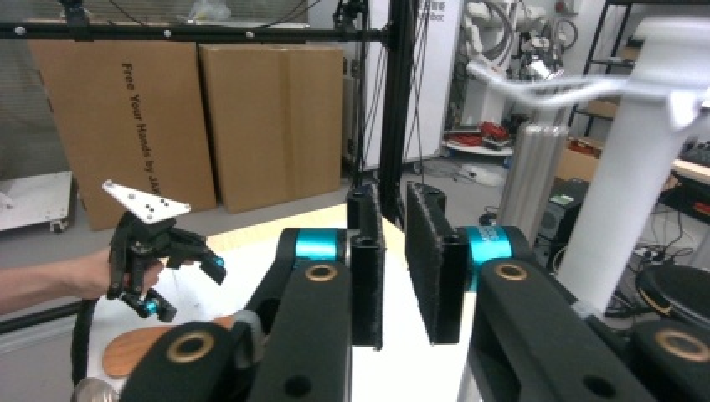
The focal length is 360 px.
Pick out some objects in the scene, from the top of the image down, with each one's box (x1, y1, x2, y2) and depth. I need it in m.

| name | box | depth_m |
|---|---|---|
| black metal shelf | [568, 0, 710, 136] | 2.878 |
| whiteboard | [363, 0, 464, 169] | 2.459 |
| white cylindrical post | [558, 18, 710, 312] | 0.109 |
| brown cardboard box | [30, 40, 216, 229] | 1.798 |
| brown cardboard box | [199, 45, 343, 213] | 2.070 |
| brown cardboard box | [618, 47, 641, 60] | 2.695 |
| brown cardboard box | [586, 99, 620, 119] | 2.809 |
| brown cardboard box | [556, 137, 603, 183] | 2.446 |
| white platform cart | [0, 171, 72, 233] | 2.153 |
| black round stool | [636, 265, 710, 330] | 0.960 |

